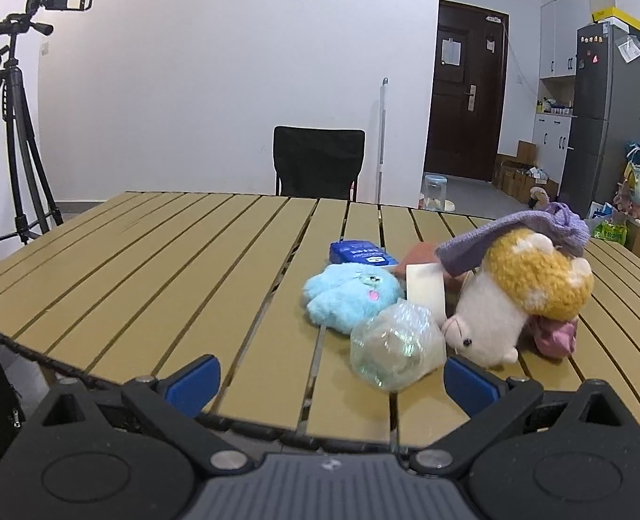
Measured from the camera, the point at (483,152) sits behind the point at (156,127) by 1.9 m.
A string stretched from the point at (190,182) to the point at (483,152) would measure 3.3 m.
The straight-line distance between the point at (481,1) and the point at (456,21) is 0.5 m.
The range from the camera to the point at (481,1) is 3.0 m.
Seen from the camera, the point at (570,79) lies at a depth of 2.6 m.
Of the point at (456,21) and the point at (190,182), the camera is farther from the point at (456,21).
